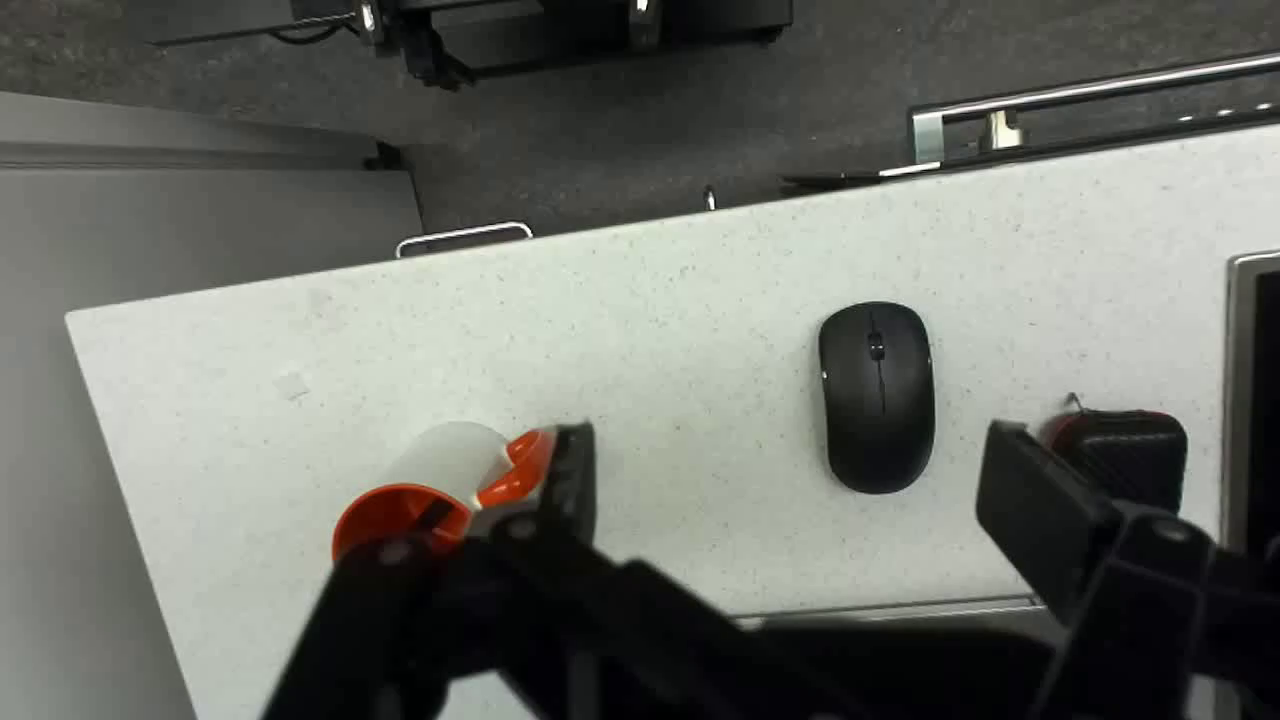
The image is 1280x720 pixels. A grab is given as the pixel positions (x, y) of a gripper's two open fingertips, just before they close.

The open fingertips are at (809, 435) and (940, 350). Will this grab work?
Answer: Yes

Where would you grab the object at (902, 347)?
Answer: [[803, 405], [946, 392]]

